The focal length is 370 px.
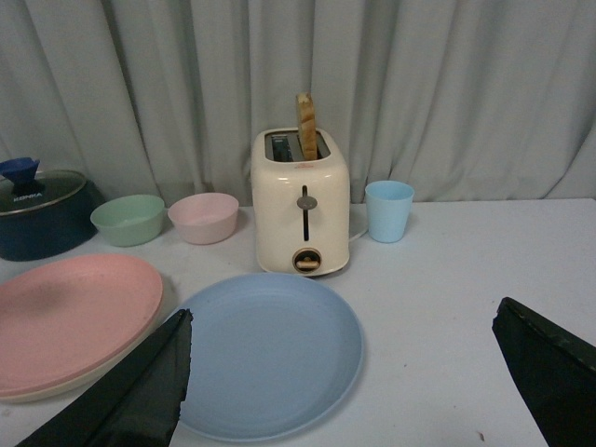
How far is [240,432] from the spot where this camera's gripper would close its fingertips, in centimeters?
29.3

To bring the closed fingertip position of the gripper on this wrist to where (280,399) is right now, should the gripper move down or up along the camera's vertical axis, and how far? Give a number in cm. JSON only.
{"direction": "down", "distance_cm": 14.8}

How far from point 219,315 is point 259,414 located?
0.150 metres

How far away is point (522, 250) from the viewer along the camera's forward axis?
0.591 m

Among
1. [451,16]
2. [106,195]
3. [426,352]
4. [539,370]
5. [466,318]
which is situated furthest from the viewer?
[106,195]

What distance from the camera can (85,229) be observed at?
0.642 metres

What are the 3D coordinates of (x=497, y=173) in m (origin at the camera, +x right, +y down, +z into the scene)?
(0.376, -0.102, 0.695)

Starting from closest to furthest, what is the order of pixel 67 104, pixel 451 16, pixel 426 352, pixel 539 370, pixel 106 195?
pixel 539 370 < pixel 426 352 < pixel 451 16 < pixel 67 104 < pixel 106 195

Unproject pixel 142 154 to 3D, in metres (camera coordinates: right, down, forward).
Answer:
(-0.280, -0.133, 0.665)

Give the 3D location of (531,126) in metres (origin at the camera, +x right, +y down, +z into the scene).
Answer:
(0.407, -0.178, 0.642)

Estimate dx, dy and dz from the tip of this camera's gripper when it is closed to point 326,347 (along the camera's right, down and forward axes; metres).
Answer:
(0.024, 0.114, 0.322)

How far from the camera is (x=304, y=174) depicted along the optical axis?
1.532ft

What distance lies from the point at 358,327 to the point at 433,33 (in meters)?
0.446

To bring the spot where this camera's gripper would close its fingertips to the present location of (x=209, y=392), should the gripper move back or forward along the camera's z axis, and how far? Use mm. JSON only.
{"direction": "forward", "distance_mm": 275}

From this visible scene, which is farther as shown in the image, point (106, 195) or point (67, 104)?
point (106, 195)

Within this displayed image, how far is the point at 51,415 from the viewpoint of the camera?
1.197 feet

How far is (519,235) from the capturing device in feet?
2.062

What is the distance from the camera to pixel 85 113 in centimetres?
61.1

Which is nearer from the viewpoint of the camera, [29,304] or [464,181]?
[29,304]

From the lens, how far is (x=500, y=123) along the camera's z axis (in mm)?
640

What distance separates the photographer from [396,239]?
61.9 centimetres

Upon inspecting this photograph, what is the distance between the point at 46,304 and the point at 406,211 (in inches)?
21.33

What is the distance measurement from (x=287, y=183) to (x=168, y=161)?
1.034ft

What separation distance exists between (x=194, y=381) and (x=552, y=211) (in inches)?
27.24

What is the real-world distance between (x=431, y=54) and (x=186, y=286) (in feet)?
1.673

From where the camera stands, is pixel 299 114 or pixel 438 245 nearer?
pixel 299 114

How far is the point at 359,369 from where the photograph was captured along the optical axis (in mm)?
376
